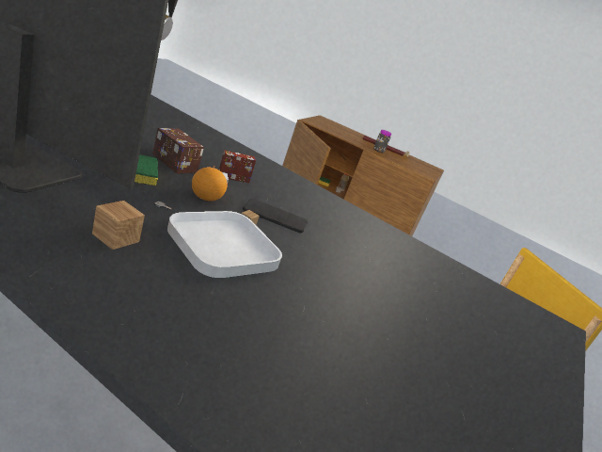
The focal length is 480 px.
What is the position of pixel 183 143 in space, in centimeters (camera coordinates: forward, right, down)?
(123.2, -30.1, -21.2)

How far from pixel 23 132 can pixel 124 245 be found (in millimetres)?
335

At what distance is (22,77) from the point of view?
2.989ft

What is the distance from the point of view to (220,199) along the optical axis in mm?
1196

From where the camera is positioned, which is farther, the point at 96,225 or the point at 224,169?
the point at 224,169

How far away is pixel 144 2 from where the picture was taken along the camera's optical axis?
787mm

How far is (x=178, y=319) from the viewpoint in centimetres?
76.2

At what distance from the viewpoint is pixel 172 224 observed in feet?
3.163

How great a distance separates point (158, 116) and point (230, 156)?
456 millimetres

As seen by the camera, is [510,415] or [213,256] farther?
[213,256]

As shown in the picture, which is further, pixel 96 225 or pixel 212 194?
pixel 212 194

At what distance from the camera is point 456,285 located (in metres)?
1.198

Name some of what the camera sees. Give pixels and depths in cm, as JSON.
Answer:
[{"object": "box", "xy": [178, 150], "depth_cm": 122.5}]

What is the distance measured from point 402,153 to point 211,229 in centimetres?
186.4

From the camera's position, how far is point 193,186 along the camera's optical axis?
113.4 centimetres

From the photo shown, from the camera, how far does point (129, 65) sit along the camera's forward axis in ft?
2.736

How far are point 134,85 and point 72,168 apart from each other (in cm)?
33.3

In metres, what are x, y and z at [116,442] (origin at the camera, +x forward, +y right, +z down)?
(1.574, -0.607, 0.709)
